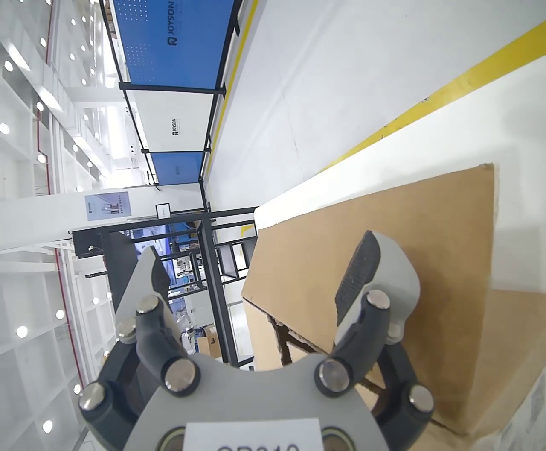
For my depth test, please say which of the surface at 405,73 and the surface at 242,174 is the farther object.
The surface at 242,174
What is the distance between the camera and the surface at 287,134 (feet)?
Roughly 4.9 ft
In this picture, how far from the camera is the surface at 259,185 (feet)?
Roughly 6.9 ft
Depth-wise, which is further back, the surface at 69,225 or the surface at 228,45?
The surface at 69,225
